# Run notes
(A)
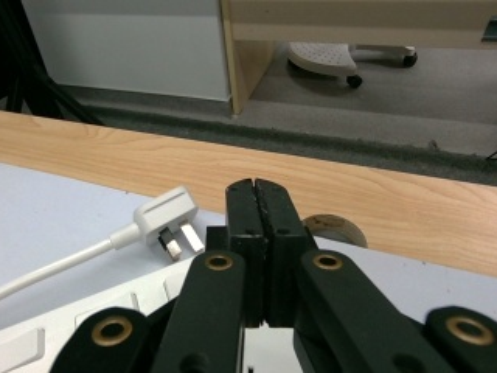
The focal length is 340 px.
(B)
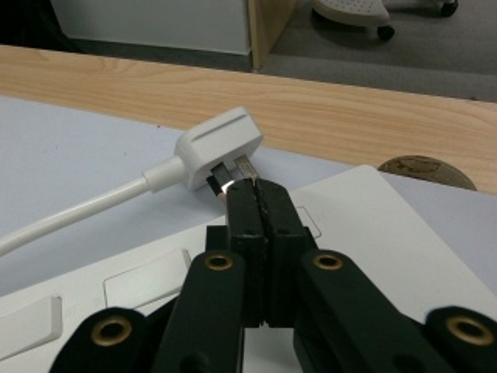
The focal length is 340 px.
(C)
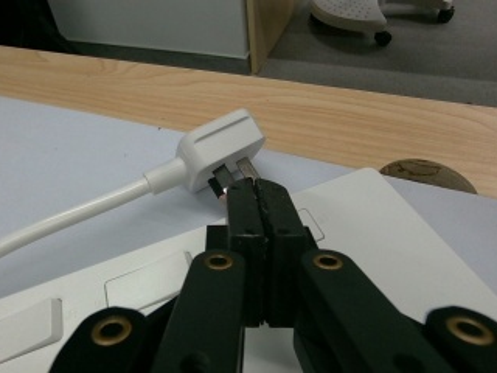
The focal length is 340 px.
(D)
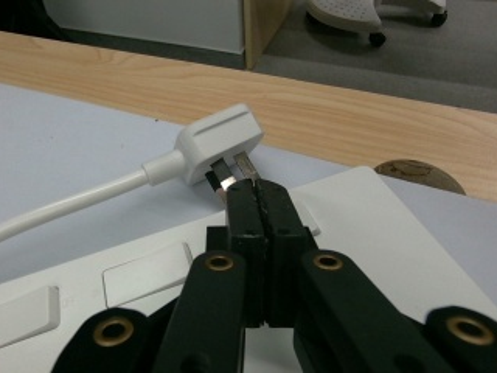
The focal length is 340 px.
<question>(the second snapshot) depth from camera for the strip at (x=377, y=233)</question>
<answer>11.5cm.</answer>
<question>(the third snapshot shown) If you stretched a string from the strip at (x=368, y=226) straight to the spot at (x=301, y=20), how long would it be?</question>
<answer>175.5cm.</answer>
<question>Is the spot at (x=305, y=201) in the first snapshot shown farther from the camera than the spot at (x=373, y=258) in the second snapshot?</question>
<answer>Yes.</answer>
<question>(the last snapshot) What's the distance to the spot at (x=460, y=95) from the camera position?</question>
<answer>122.6cm.</answer>
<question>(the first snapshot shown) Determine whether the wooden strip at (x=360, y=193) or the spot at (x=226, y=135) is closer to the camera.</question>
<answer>The wooden strip at (x=360, y=193).</answer>
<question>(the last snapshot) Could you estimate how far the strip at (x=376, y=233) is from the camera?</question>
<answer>11.7cm.</answer>
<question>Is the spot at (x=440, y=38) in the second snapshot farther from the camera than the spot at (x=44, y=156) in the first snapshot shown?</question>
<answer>Yes.</answer>
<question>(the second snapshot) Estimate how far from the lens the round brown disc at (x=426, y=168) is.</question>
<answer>19.3cm.</answer>
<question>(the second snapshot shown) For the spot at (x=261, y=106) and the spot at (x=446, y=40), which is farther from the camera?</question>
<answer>The spot at (x=446, y=40).</answer>
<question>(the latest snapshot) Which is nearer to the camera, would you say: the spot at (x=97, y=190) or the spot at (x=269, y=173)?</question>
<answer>The spot at (x=97, y=190).</answer>
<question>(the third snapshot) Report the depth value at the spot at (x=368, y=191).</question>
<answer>12.7cm.</answer>
